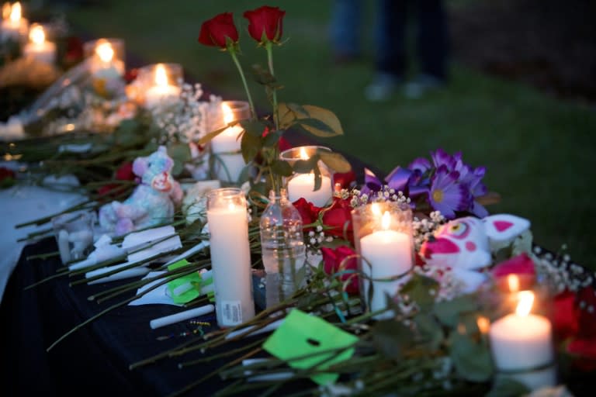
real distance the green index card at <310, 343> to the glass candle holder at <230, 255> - 0.19 metres
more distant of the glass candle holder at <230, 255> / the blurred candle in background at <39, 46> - The blurred candle in background
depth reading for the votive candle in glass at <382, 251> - 1.63 metres
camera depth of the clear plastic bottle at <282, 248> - 1.75 metres
